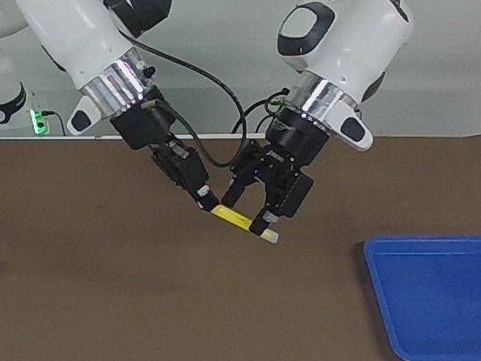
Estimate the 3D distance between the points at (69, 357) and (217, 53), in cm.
126.5
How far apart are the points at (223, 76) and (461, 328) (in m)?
1.238
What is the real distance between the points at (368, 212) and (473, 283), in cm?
23.7
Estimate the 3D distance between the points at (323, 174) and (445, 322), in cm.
39.8
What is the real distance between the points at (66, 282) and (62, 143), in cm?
37.5
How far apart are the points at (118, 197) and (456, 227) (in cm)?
70.4
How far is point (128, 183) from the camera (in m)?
1.163
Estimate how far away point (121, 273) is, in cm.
102.5
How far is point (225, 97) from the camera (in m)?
1.957
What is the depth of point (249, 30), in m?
1.748
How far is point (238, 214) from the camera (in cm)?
74.3
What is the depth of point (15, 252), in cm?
105.2
